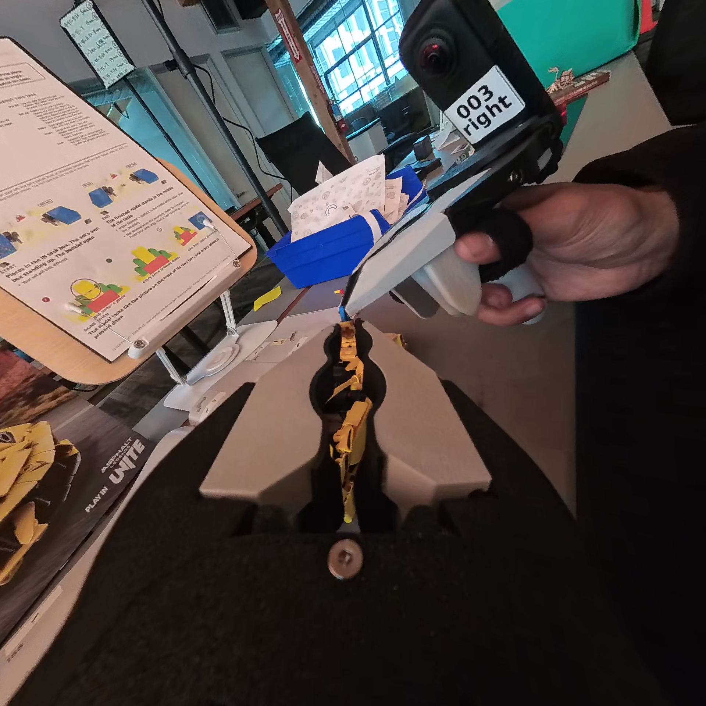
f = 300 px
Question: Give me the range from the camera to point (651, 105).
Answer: About 52.3 cm.

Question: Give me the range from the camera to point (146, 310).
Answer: About 41.1 cm.

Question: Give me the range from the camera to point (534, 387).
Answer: About 23.5 cm.

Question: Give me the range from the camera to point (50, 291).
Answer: About 36.6 cm.

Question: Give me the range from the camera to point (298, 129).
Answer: About 139.3 cm.

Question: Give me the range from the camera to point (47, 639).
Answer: About 27.1 cm.

